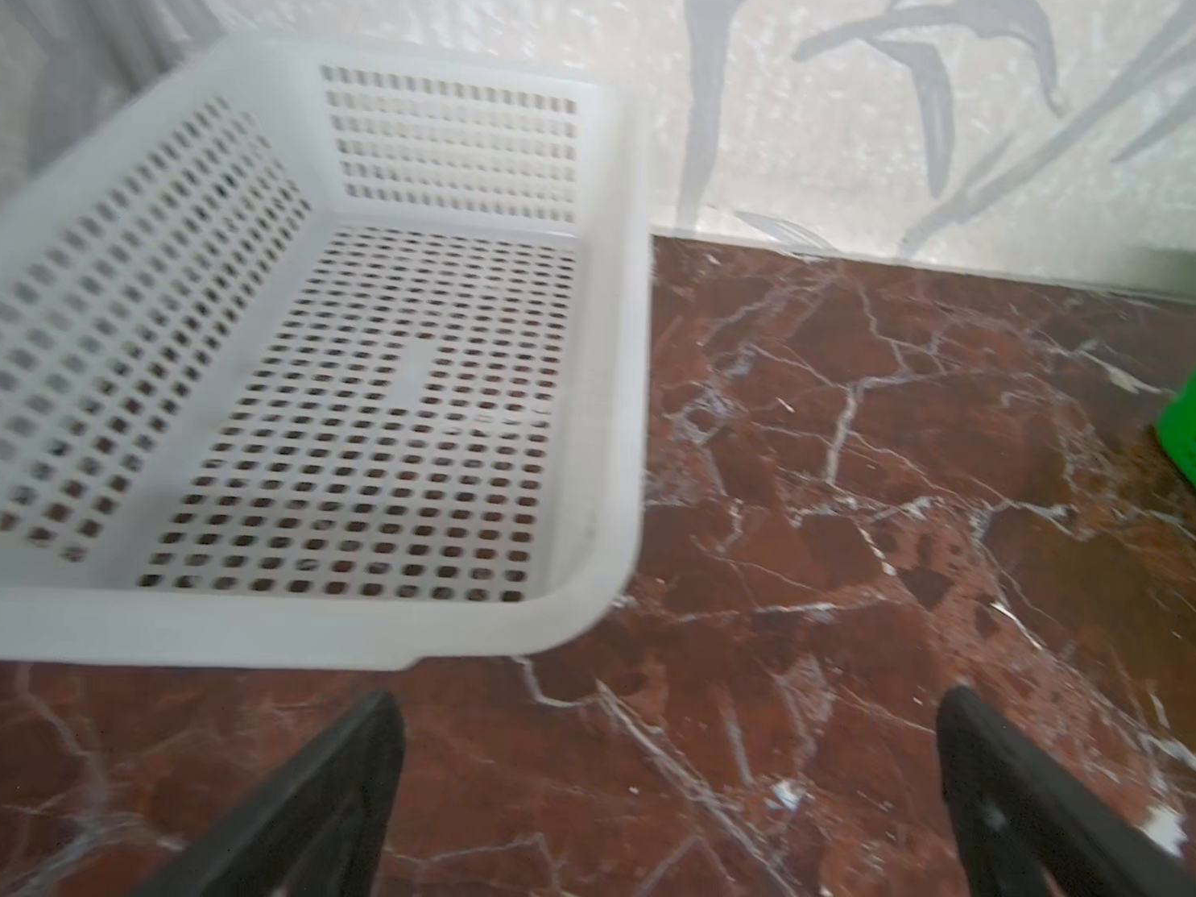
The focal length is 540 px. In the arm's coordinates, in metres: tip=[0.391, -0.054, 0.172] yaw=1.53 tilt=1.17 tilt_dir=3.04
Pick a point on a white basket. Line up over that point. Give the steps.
White basket: pixel (611, 347)
Going straight down, the gripper lands at: (607, 825)
Gap right in the picture ≈ -0.015 m
Gap up in the picture ≈ 0.149 m
Picture right, in the arm's axes = (cos(yaw), sin(yaw)) = (cos(1.53), sin(1.53)) = (0.041, 0.999)
Picture up, in the arm's axes = (-sin(yaw), cos(yaw)) = (-0.999, 0.041)
Move = gap right * picture right + gap up * picture up = -0.015 * (0.041, 0.999) + 0.149 * (-0.999, 0.041) = (-0.149, -0.009) m
Goal = tip + move = (0.391, -0.054) + (-0.149, -0.009) = (0.242, -0.063) m
Length of the move = sqrt((-0.149)^2 + (-0.009)^2) = 0.149 m
Lined up already (within 0.02 m)? 0.149 >= 0.02, so no
